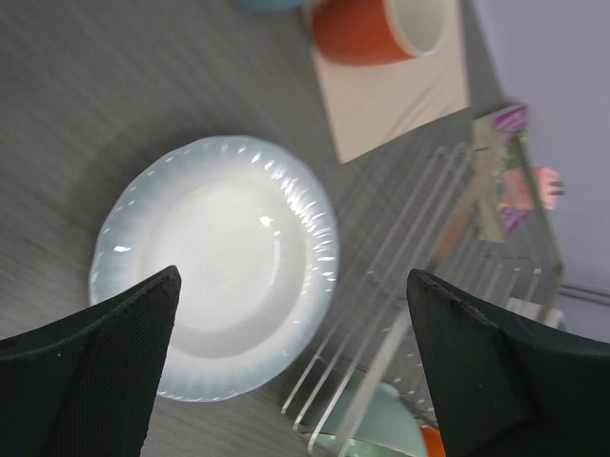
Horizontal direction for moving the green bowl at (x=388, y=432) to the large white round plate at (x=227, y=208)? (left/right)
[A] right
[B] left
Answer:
[B] left
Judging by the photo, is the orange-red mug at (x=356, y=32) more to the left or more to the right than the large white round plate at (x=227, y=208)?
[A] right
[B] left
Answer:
[A] right
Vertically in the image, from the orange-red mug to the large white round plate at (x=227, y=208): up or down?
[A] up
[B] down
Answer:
[B] down
